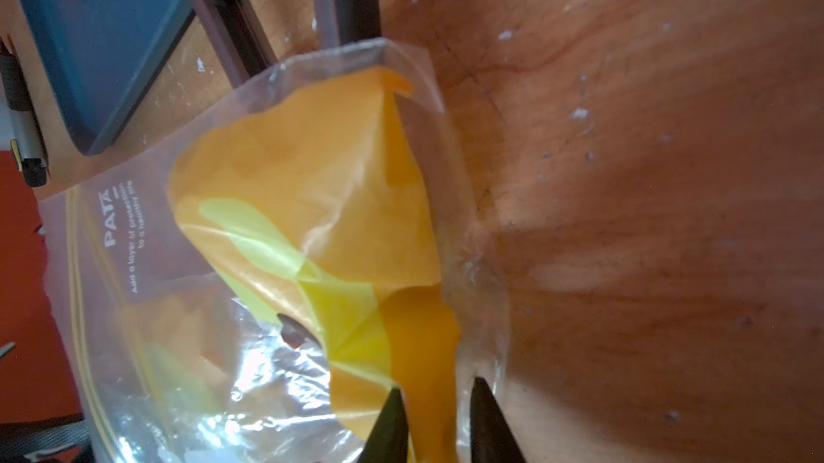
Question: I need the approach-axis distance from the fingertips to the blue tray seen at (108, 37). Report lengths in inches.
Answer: 7 inches along the approach axis.

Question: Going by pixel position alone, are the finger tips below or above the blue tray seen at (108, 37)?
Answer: The finger tips appear below the blue tray seen at (108, 37) in the picture.

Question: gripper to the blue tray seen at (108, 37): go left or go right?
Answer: The blue tray seen at (108, 37)? left.

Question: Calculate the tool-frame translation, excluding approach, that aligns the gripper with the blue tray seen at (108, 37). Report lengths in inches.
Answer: You'd move 9 inches left and 4 inches up.

